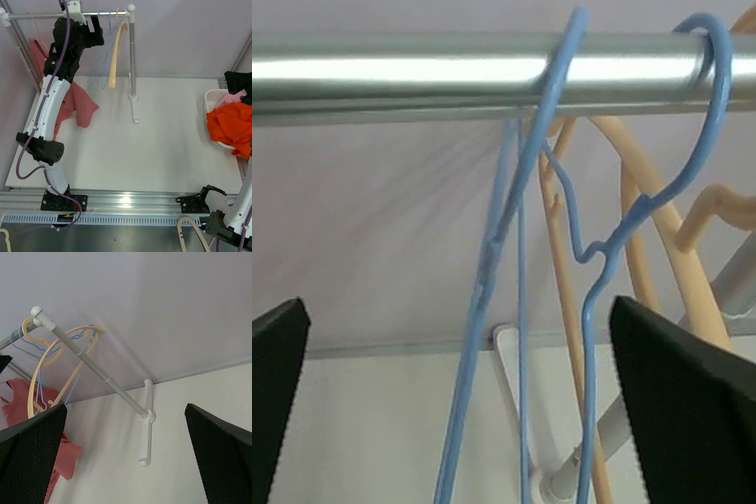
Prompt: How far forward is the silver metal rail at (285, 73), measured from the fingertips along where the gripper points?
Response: 1.9 cm

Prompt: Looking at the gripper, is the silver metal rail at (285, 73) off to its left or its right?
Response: Left

